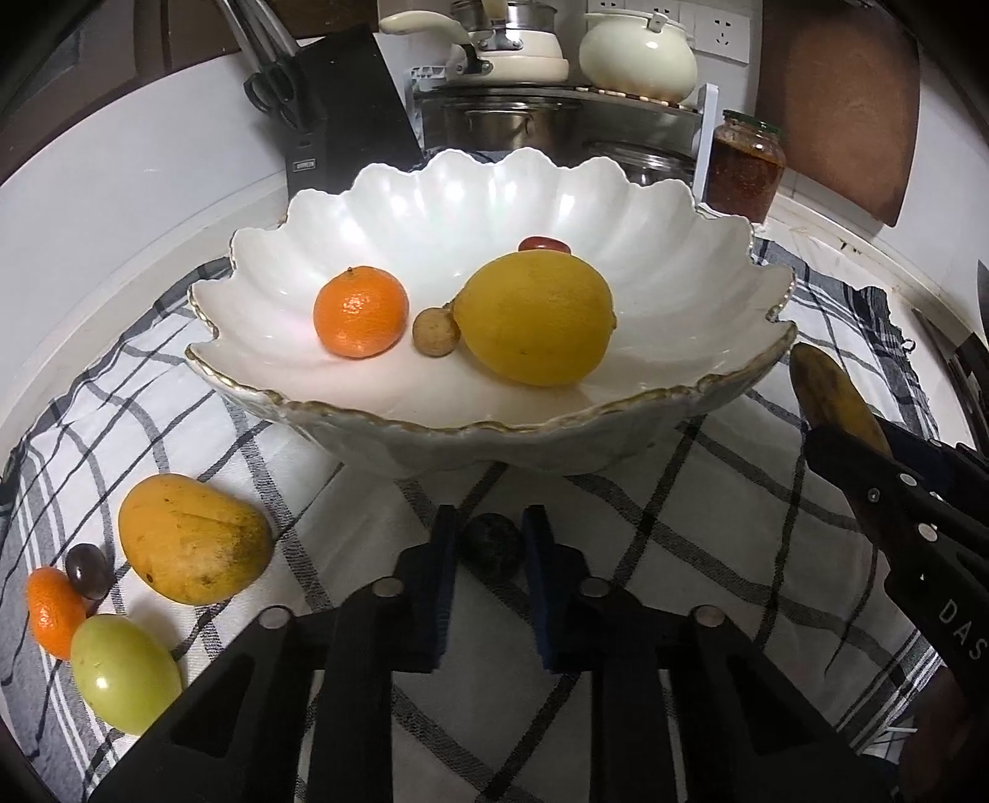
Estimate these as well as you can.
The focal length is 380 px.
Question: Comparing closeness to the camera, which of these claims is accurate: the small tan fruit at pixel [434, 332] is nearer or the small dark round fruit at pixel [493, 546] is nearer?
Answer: the small dark round fruit is nearer

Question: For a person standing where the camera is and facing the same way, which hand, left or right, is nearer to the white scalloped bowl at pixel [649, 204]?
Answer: right

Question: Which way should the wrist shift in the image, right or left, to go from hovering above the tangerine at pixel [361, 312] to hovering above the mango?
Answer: left

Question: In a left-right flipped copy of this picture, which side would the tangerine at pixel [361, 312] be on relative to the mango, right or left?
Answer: left

